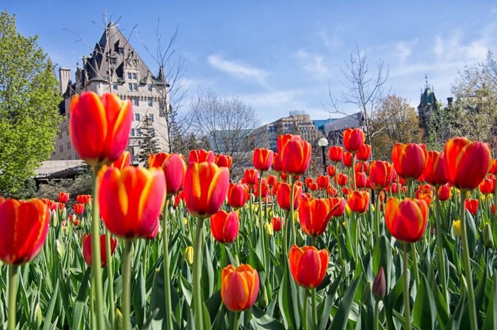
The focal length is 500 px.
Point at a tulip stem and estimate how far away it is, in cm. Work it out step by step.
Position in the image: (441, 247)
Opposite edges: (436, 186), (447, 308)
Size in pixels = sqrt((447 - 436)**2 + (308 - 186)**2) = 122 px
Physical size ~ 34.0 cm
Distance = focal length * physical size / size in pixels = 500 * 34.0 / 122 = 139.3 cm
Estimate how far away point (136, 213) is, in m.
1.27
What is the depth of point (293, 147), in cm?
147.3
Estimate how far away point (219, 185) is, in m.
1.32
